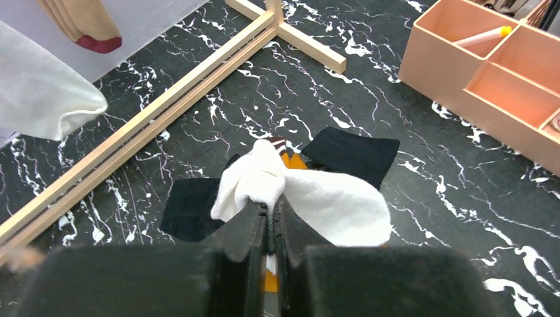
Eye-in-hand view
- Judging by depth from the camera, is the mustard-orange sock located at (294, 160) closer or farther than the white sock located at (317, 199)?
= farther
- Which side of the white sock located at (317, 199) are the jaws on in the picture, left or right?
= left
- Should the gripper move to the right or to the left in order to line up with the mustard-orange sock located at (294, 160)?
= right
